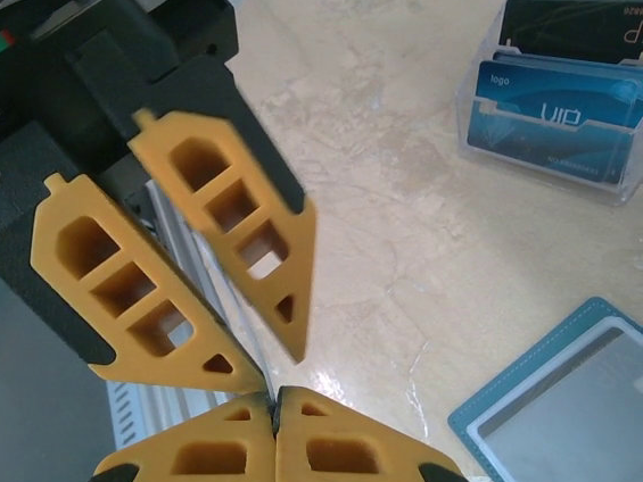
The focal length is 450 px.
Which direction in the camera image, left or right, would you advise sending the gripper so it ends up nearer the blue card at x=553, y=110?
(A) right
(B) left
A
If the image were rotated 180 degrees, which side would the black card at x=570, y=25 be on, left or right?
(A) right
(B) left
B
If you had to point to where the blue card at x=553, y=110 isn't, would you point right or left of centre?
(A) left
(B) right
A
